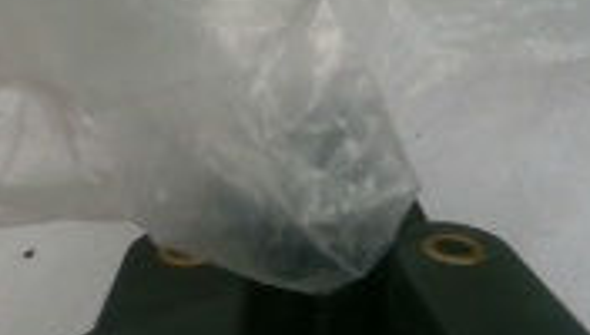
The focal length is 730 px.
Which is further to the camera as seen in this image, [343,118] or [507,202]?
[507,202]

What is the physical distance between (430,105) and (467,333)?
0.300 feet

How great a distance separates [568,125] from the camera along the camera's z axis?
0.148 m

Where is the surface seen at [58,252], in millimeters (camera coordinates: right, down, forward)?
(-48, 17, 145)

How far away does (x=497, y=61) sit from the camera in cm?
15.7

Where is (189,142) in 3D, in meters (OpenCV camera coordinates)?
(-0.013, -0.003, 0.086)

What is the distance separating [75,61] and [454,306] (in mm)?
55

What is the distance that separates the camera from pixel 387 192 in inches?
3.44

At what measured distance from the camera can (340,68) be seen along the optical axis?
9.4 cm

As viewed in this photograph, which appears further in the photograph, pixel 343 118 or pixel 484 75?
pixel 484 75

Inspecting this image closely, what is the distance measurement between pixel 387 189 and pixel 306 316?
0.018 metres

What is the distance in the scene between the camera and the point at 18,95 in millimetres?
94

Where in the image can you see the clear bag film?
(202, 105)

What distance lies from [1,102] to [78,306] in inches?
2.21

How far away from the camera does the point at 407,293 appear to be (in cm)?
7.8

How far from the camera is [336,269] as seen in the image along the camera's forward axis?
0.083 metres

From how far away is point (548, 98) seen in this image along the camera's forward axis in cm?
15.2
